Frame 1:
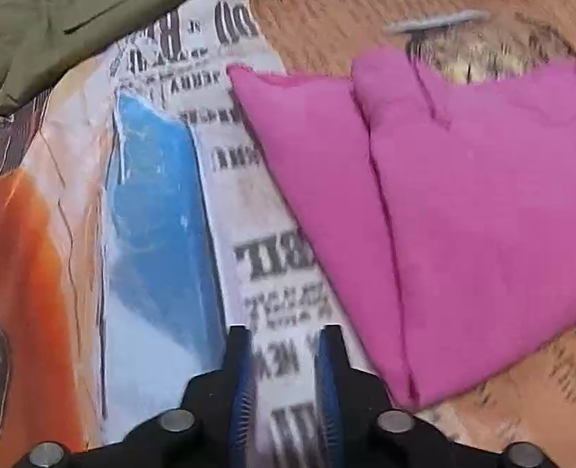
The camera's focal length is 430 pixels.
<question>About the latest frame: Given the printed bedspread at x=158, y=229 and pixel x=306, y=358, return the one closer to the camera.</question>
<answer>Pixel x=306, y=358.</answer>
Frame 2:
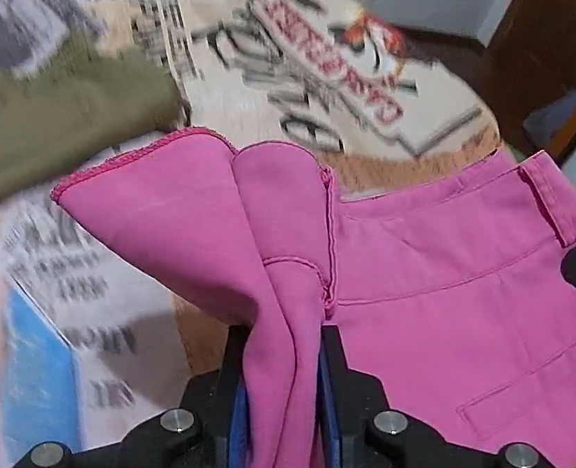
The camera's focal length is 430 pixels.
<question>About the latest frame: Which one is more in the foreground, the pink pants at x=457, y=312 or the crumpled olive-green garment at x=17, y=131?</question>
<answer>The pink pants.</answer>
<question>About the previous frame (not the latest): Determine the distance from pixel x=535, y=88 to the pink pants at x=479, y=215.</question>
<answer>0.135m.</answer>
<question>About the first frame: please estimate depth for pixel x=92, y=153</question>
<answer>0.219m.</answer>
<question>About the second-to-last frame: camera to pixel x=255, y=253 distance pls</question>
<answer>0.163m.</answer>
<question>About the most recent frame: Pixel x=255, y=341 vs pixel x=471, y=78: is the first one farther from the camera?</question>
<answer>Nope.</answer>
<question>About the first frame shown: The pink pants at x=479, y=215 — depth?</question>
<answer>0.161m.</answer>
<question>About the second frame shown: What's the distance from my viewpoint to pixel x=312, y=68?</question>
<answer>0.508m.</answer>
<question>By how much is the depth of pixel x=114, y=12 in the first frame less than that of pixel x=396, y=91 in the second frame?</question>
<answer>0.200m.</answer>
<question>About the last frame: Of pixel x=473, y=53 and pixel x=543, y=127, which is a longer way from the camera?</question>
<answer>Pixel x=473, y=53.</answer>
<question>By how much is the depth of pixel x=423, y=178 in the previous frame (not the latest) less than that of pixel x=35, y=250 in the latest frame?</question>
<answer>0.084m.</answer>
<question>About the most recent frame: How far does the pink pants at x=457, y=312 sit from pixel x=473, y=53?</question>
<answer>2.503m.</answer>
